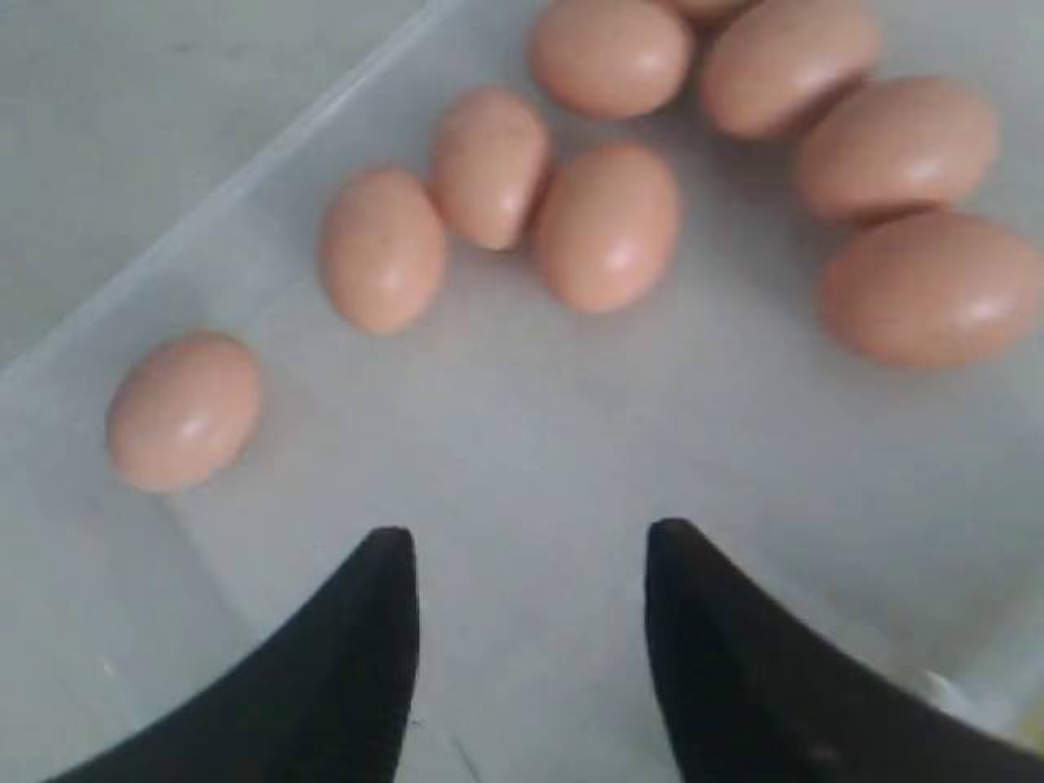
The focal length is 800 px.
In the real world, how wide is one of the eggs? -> A grasp on one of the eggs requires a jaw opening of about 5 cm.
